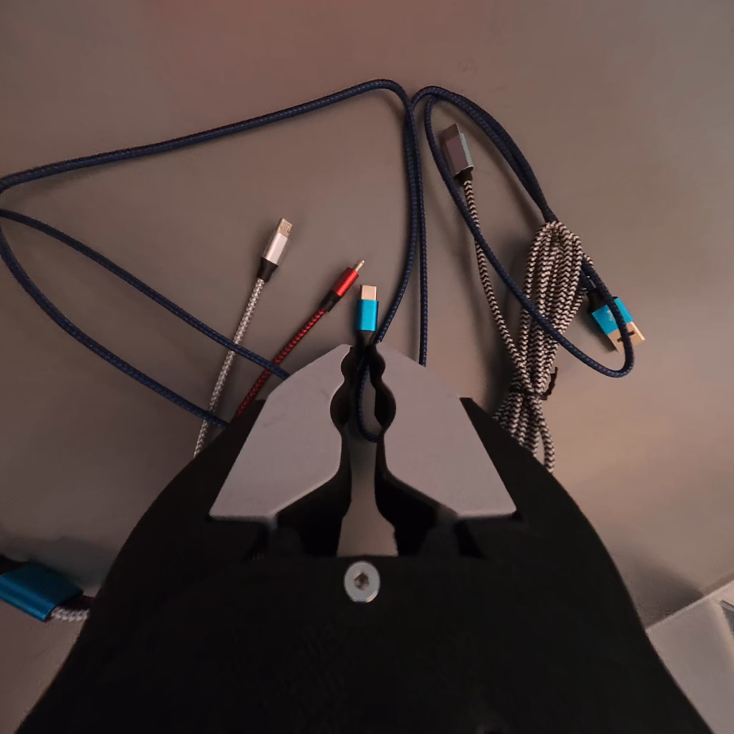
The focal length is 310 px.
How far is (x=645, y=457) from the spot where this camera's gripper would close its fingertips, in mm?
160

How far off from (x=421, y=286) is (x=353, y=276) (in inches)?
1.31

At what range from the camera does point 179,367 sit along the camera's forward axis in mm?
140

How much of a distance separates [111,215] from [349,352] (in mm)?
126

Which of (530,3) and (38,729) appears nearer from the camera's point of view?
(38,729)

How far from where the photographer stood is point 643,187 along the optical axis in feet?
0.559

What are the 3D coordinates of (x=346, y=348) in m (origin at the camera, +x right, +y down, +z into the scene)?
(-0.008, -0.008, 0.125)

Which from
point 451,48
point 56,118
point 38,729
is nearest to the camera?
point 38,729

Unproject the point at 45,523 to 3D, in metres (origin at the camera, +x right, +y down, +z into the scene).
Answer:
(-0.136, 0.067, 0.131)

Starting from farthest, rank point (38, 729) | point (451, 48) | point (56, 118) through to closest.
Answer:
point (451, 48), point (56, 118), point (38, 729)

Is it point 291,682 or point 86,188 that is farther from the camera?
point 86,188

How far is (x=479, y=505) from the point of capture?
0.066 m

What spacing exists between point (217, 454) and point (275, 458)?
0.59 inches

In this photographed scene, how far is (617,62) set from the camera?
0.171m

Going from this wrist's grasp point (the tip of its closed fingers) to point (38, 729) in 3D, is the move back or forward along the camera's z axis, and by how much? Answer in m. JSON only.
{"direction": "back", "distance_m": 0.106}

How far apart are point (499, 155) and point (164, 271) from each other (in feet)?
0.579

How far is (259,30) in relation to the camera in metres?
0.149

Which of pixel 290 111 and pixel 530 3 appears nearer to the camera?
pixel 290 111

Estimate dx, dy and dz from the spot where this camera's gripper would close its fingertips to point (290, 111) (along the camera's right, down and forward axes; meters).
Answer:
(-0.035, -0.114, 0.000)

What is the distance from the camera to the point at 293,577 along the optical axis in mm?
51

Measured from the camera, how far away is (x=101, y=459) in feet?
0.440

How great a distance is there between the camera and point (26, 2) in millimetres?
138

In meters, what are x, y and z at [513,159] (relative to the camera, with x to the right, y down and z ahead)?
(0.075, -0.106, 0.157)

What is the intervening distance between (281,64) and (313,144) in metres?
0.042

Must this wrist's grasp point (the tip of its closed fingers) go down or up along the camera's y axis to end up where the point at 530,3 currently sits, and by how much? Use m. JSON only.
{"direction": "up", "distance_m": 0.190}

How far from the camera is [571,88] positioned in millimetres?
168

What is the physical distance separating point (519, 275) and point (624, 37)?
0.498 feet
